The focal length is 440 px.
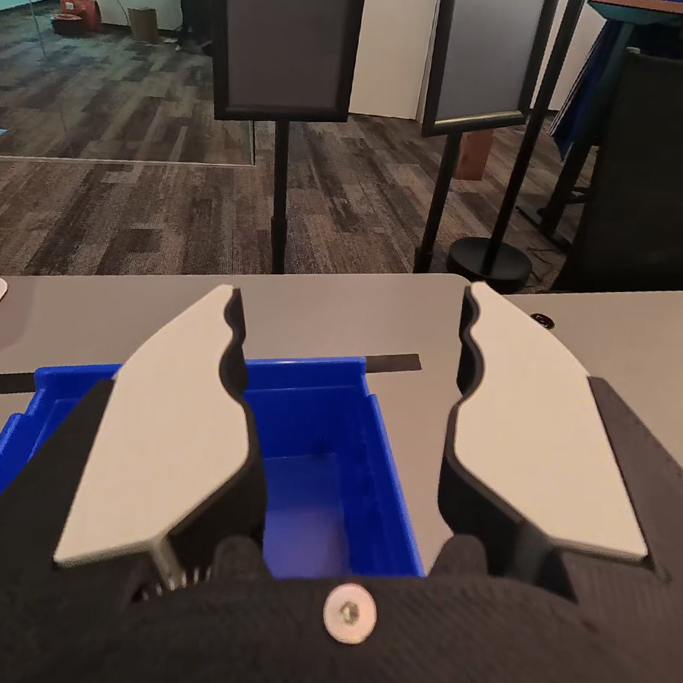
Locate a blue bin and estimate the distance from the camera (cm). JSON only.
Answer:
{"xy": [376, 463], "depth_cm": 27.8}

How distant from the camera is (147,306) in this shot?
19.49 inches

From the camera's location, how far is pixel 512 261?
1.922m

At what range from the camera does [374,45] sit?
3.443m

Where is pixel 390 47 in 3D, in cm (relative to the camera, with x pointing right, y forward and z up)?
(41.4, 346.7, 246.7)

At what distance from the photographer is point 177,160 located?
2.638 metres

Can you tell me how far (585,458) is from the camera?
0.241 ft

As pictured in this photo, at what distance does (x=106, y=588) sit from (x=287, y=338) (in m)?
0.423

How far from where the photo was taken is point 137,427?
0.269 ft

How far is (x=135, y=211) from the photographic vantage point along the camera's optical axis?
6.934ft

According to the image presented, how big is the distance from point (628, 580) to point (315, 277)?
529 millimetres

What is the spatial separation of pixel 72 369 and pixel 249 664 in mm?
288

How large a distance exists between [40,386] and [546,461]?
307 millimetres

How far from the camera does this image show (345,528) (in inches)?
13.07

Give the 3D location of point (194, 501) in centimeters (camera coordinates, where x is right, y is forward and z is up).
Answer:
(-2.2, 7.0, -2.4)
